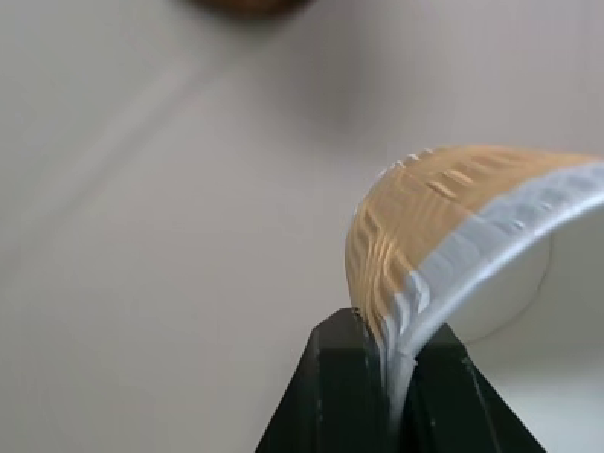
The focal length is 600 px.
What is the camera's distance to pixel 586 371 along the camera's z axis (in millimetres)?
122

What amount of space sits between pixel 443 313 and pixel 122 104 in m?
0.211

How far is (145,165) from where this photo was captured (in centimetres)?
25.6

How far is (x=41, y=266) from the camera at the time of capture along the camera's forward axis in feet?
0.781

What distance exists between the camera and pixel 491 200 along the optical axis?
0.255ft

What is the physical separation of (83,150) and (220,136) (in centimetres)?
5.8

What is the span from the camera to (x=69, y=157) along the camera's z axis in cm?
24.2

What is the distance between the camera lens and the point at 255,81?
0.907ft

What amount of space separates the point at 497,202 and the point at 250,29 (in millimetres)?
221

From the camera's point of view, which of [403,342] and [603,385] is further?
[603,385]

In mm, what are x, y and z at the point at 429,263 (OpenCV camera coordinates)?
(16, 5, 75)

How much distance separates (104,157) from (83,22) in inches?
2.11

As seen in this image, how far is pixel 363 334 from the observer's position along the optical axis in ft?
0.247

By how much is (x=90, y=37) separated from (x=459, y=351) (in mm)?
221

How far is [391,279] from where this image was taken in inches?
3.15

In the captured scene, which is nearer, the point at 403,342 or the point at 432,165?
the point at 403,342

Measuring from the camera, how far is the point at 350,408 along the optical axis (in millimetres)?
64

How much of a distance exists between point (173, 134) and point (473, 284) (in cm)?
21.1

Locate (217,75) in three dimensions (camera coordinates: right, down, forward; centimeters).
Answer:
(-3.7, -6.6, 26.9)

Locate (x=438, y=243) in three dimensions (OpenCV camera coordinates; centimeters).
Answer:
(1.7, 0.2, 7.7)
